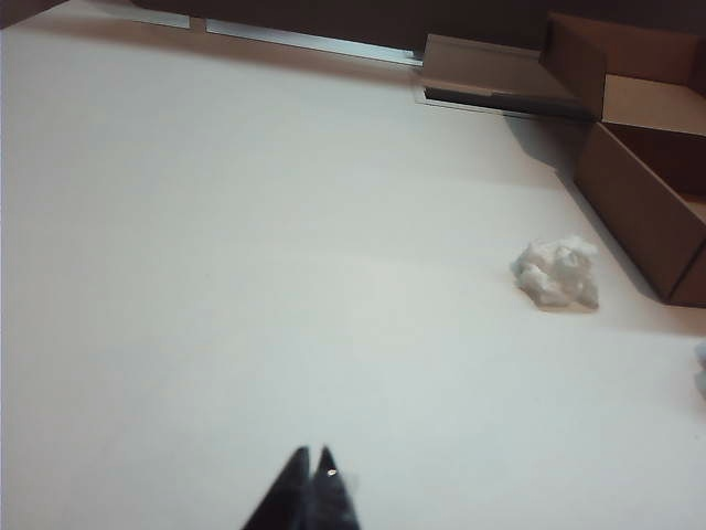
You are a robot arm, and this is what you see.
In camera coordinates, the spot at pixel 34,423 has a depth of 21.9 cm.
In camera coordinates, the spot at pixel 524,172 has a depth of 49.8 cm.
In camera coordinates, the spot at pixel 505,375 has a depth of 28.1 cm.
In camera coordinates, the spot at pixel 548,357 has a depth of 29.7 cm.
In camera coordinates, the spot at pixel 234,401 has a depth of 24.2 cm.
In camera coordinates, the spot at pixel 355,347 has a depth of 28.1 cm.
Along the camera's viewing axis, the spot at pixel 522,214 is 42.8 cm out.
